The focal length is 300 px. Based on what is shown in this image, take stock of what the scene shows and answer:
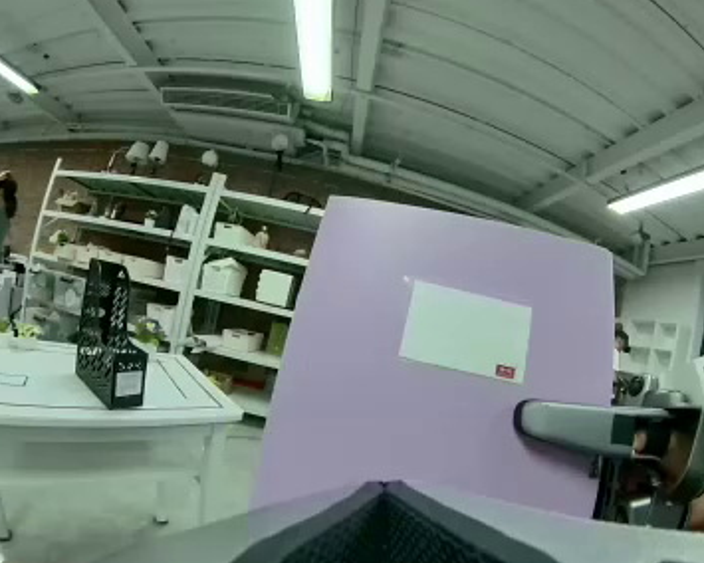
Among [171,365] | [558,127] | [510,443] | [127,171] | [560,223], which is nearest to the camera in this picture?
[510,443]

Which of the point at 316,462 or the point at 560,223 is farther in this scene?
the point at 560,223

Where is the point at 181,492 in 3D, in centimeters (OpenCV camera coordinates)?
(-91.0, 103.8, 120.1)

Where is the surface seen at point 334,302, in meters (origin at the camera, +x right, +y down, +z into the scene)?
(-0.013, 0.015, 0.216)

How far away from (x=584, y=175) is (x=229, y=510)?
3647mm

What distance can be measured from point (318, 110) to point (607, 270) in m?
3.220

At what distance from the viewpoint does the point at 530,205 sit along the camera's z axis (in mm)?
3048

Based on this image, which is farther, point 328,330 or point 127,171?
point 127,171

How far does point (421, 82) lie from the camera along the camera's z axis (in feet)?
7.156

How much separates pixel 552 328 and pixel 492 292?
0.175 ft

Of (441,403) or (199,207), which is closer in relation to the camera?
(441,403)

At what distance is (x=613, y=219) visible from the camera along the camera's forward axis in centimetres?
282.0

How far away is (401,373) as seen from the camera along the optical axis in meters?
0.195

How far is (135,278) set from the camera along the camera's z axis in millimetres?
2469

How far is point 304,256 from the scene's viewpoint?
2.510 meters

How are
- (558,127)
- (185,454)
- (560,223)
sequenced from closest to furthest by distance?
(185,454) → (558,127) → (560,223)

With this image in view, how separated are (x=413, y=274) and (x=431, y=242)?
0.030 m

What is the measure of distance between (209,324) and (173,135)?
2.270m

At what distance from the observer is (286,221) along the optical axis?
118.67 inches

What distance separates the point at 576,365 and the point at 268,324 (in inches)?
122.32

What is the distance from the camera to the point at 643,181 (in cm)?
204.8

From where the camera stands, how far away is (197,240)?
247.7cm

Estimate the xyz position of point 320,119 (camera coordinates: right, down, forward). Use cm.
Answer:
(-34.3, -168.9, 303.4)
